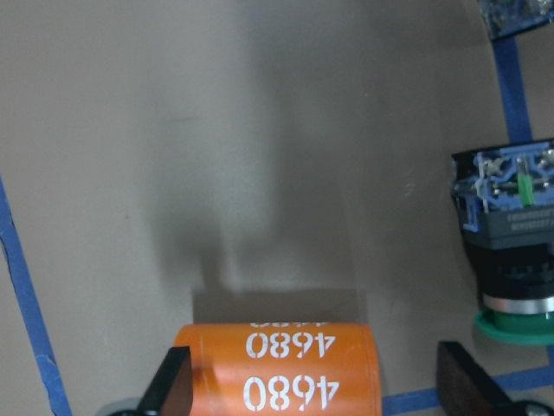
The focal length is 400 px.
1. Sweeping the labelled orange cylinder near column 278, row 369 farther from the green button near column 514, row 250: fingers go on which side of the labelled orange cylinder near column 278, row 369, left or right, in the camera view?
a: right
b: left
a
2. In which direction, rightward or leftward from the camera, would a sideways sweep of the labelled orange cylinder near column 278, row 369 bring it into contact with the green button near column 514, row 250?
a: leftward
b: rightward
b
